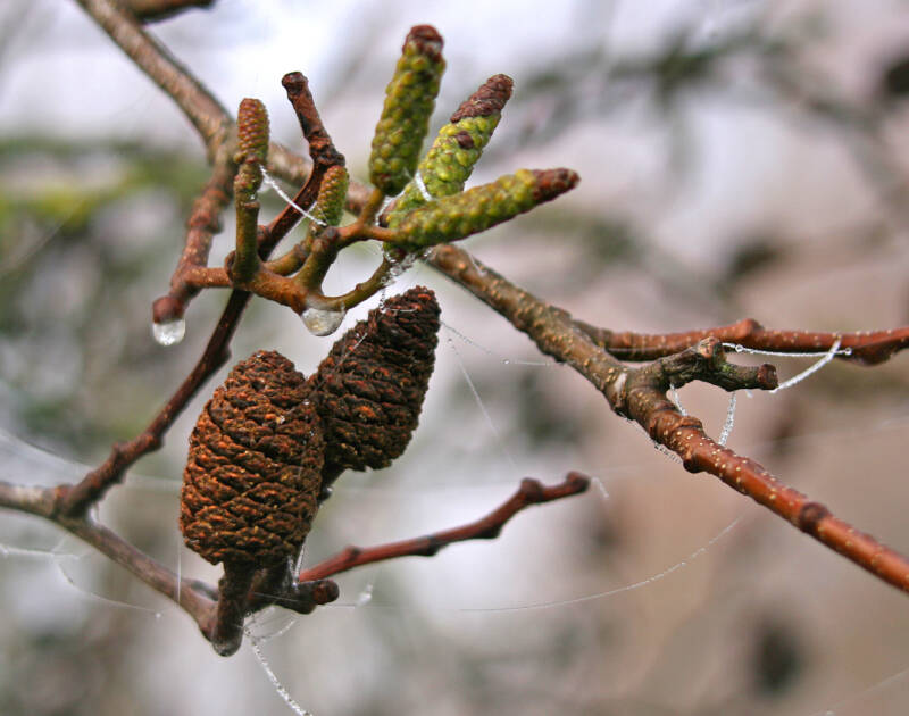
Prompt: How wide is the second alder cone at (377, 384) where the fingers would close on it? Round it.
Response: 0.01 metres

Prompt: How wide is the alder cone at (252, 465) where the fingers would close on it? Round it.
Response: 0.01 metres

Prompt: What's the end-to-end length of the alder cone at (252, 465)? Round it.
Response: 0.02 metres

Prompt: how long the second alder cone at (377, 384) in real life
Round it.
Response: 0.02 metres

